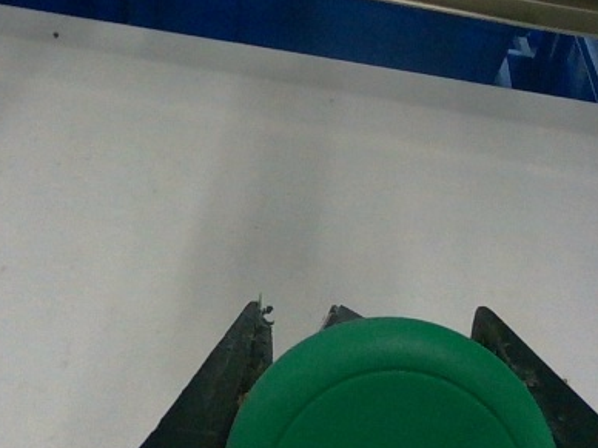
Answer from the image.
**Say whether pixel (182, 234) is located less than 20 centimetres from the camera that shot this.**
No

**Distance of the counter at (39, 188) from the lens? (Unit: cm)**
Roughly 35 centimetres

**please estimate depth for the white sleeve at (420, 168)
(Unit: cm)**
Not in this picture

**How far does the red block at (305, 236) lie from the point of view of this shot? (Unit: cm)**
Red block not found

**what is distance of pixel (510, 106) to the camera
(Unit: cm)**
Roughly 43 centimetres

